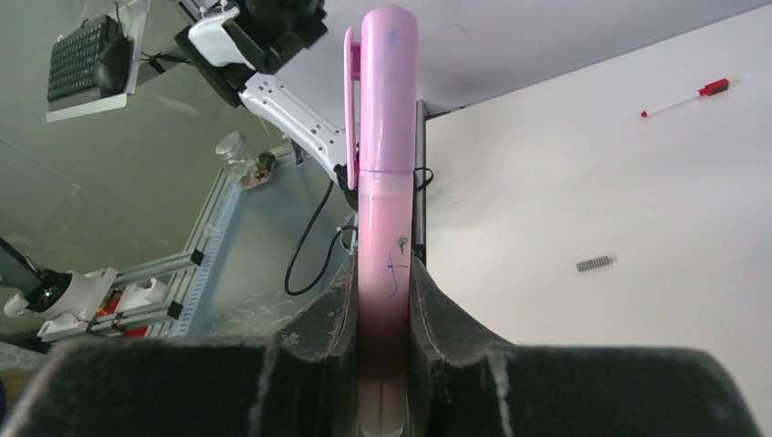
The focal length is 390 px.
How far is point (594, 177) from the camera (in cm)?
53.4
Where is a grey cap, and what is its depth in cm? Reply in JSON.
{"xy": [234, 140], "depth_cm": 85.6}
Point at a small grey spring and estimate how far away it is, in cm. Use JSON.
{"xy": [602, 261], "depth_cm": 45.9}
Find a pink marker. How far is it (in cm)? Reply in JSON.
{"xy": [379, 59], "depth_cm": 9.5}
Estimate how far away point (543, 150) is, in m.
0.60
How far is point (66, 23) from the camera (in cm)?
94.8
